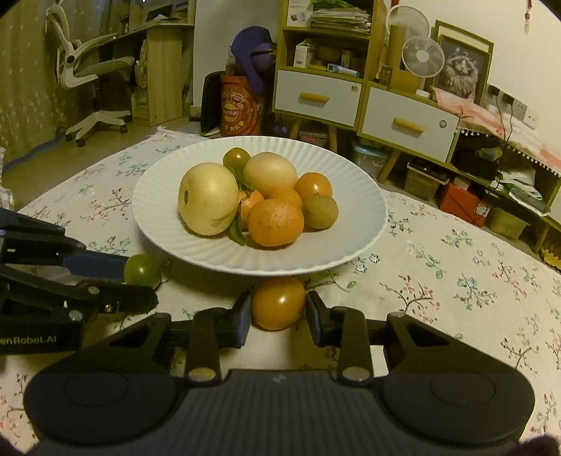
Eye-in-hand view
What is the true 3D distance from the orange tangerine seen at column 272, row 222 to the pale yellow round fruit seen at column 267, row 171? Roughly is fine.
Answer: 7 centimetres.
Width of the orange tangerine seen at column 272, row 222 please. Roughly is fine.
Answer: 4 centimetres.
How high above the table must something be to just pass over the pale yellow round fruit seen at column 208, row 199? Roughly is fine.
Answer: 6 centimetres.
